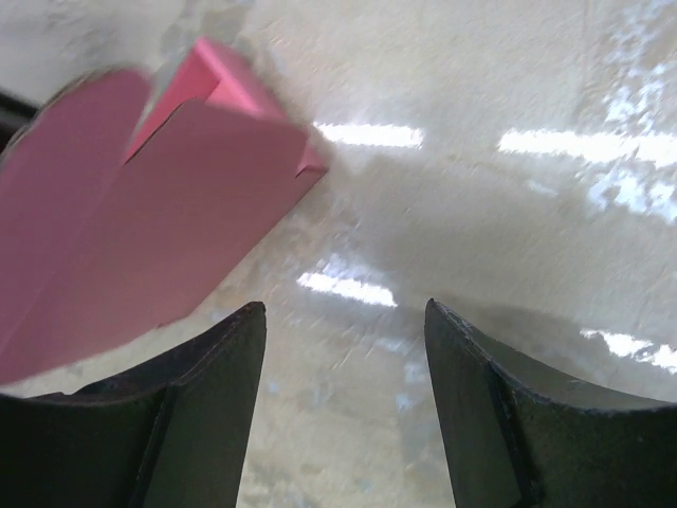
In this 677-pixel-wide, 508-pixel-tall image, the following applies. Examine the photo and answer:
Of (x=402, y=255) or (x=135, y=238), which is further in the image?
(x=402, y=255)

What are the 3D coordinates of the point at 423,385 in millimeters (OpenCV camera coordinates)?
(35, 57, 190)

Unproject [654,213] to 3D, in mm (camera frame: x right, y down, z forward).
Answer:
(108, -17, 144)

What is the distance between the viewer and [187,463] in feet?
0.254

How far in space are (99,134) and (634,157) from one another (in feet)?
0.543

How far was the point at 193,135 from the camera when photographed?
0.115 m

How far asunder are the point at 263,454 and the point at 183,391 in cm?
18.5

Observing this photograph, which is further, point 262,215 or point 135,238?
point 262,215

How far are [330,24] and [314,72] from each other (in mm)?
21

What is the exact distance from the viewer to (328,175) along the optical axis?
0.197 m

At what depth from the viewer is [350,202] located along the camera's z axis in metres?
0.194

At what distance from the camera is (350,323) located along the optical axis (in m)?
0.202

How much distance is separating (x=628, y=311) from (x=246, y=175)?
149 mm

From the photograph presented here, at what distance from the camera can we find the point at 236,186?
0.503 feet

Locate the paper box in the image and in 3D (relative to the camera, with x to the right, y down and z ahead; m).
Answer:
(139, 212), at (-0.063, -0.015, 0.126)

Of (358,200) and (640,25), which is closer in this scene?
(640,25)

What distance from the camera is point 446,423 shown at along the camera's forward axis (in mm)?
115

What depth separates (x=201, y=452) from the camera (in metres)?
0.085
